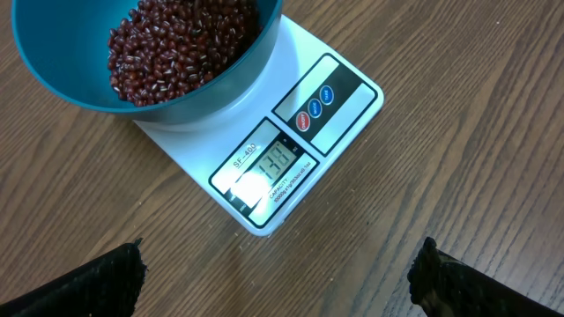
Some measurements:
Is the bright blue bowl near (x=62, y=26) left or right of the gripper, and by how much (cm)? From here, 15.2cm to the left.
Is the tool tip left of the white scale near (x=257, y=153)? No.
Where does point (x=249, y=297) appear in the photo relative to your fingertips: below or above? Point (x=249, y=297) appears below the fingertips in the photo.
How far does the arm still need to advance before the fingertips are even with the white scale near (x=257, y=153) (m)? Approximately 0.129m.
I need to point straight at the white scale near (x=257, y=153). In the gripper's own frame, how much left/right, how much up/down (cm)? Move 1.9cm to the left and 2.1cm down.
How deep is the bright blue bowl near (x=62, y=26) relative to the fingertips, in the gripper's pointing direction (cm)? 14.4cm along the approach axis.
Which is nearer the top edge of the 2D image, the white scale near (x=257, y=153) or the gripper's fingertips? The white scale near (x=257, y=153) is nearer the top of the 2D image than the gripper's fingertips.
